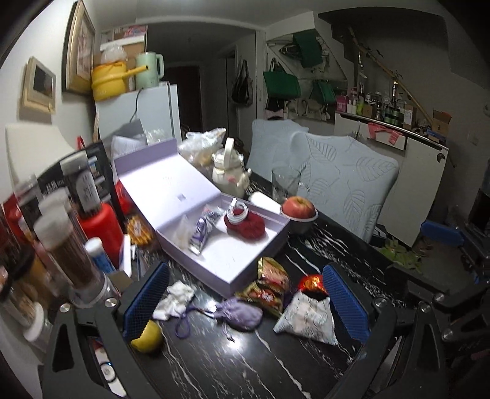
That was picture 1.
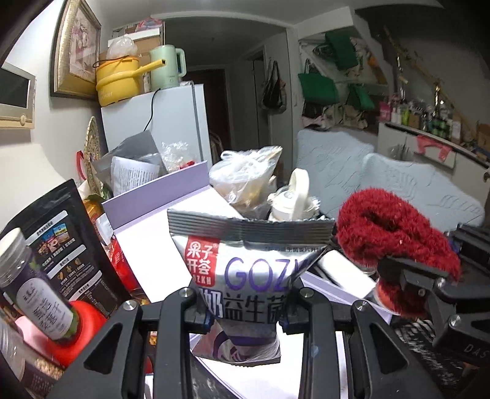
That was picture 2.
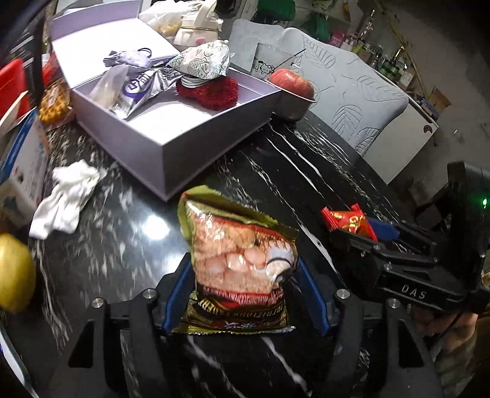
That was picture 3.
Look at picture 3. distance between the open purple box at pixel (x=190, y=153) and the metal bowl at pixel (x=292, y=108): 20.3 cm
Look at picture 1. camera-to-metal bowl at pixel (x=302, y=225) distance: 43.1 cm
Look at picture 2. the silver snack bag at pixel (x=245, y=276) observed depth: 6.4 cm
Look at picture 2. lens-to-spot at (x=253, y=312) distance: 6.5 cm
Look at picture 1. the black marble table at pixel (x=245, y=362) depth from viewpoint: 21.1 cm
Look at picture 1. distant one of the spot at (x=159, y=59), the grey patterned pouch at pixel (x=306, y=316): the spot at (x=159, y=59)
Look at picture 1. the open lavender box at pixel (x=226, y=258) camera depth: 39.9 cm
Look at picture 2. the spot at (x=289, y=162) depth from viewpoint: 214.2 cm
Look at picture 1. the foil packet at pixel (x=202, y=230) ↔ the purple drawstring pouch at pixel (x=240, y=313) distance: 21.6 cm
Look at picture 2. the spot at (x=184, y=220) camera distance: 7.2 cm
